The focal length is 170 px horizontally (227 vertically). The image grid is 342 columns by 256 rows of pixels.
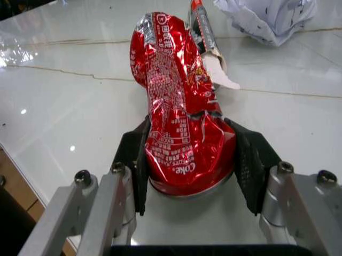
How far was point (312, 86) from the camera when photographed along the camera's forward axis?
152 mm

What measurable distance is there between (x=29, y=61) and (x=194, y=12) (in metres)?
0.316

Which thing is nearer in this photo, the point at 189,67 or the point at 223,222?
the point at 223,222

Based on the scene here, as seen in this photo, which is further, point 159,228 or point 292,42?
point 292,42

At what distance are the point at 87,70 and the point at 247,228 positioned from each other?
25.3 centimetres

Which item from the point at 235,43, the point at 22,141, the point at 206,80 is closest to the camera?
the point at 206,80

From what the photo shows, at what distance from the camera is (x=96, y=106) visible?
0.625 feet

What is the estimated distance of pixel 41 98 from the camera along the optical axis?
0.225 metres

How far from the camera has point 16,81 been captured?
0.275m

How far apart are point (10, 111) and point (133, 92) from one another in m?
0.162

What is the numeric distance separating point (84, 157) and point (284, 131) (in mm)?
158

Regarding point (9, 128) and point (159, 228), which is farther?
point (9, 128)

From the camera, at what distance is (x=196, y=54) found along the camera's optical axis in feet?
0.481

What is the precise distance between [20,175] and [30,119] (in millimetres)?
72

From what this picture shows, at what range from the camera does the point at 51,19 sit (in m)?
0.542

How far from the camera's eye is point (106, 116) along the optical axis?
0.176 meters

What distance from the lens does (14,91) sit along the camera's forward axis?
0.829 feet

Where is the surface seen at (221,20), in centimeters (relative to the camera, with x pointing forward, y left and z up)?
(28.6, -8.6, 13.4)

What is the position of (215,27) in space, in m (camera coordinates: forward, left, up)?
(0.276, -0.074, 0.122)

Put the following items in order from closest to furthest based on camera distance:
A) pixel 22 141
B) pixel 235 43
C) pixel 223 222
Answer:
pixel 223 222
pixel 22 141
pixel 235 43

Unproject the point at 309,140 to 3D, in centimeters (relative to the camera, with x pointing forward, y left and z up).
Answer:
(11.9, -9.7, -0.7)

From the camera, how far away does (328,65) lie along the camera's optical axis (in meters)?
0.167

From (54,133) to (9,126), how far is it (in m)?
0.069
